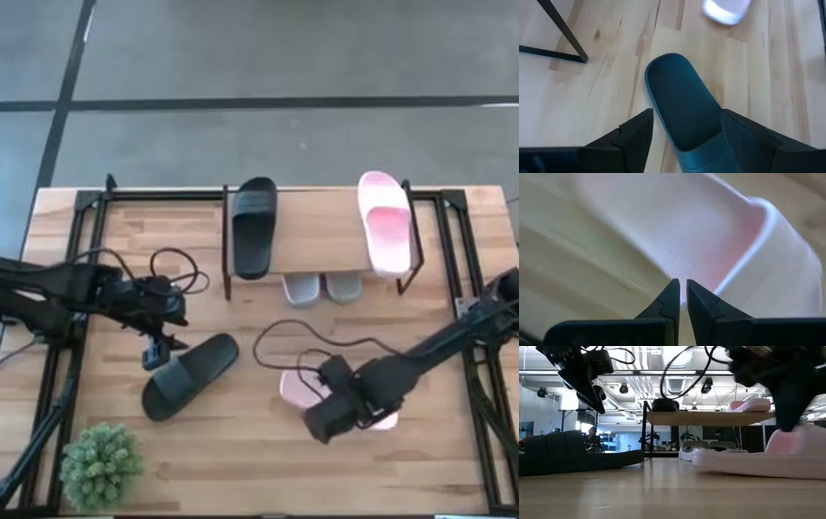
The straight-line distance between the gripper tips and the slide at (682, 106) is 4 inches.
